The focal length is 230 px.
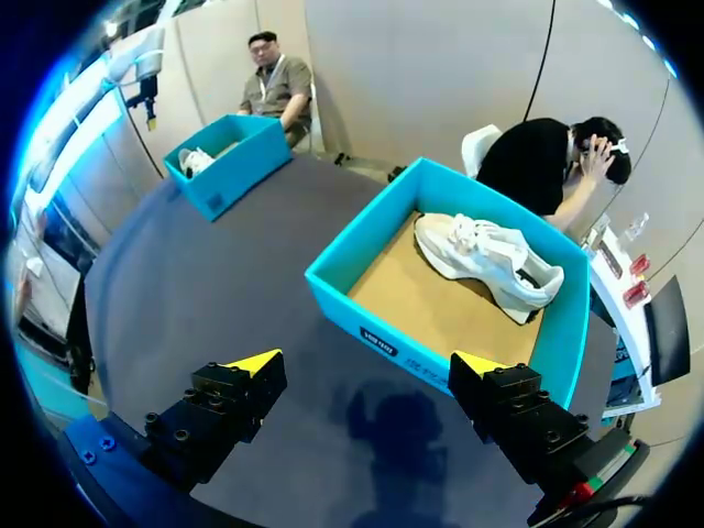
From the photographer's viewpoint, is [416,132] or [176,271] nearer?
[176,271]

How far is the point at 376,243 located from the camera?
0.398 meters

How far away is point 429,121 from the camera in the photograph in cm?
121.7

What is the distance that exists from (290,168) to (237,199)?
0.579 feet

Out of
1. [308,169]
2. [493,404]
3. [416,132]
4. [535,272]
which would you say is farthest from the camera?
[416,132]

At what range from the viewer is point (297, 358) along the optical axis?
0.344m

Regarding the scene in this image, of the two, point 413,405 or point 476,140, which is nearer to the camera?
point 413,405

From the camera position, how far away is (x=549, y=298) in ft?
0.948

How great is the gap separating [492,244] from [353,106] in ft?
4.938

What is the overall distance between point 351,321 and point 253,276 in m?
0.247

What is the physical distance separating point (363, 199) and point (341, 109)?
1.322 metres

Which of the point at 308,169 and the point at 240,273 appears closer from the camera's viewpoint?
the point at 240,273

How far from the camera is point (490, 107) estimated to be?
94.6 centimetres

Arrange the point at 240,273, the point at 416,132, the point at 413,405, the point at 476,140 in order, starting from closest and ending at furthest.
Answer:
the point at 413,405, the point at 240,273, the point at 476,140, the point at 416,132

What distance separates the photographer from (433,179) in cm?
39.9

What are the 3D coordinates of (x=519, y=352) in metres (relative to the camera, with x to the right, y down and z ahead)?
(0.274, 0.148, 0.333)

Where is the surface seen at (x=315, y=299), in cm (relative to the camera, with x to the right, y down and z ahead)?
(-9.1, 5.1, 39.6)

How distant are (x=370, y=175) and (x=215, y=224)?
1457 mm

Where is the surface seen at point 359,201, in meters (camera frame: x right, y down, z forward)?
(-0.019, -0.157, 0.515)

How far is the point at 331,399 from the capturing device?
0.312 meters

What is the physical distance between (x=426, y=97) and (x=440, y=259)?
4.109 ft

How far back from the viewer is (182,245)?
1.527 ft

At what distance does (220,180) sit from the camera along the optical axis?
45.7 centimetres
